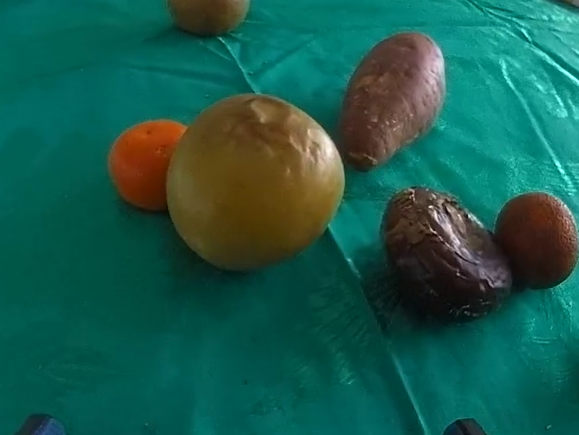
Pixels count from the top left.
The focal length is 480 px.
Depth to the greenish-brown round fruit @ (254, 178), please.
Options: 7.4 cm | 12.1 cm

12.1 cm

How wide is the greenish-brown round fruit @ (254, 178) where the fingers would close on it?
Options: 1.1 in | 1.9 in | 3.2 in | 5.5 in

1.9 in

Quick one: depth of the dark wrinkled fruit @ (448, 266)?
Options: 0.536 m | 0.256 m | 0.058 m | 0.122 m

0.122 m

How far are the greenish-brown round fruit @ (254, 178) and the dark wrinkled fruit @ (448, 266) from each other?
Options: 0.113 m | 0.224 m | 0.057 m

0.057 m

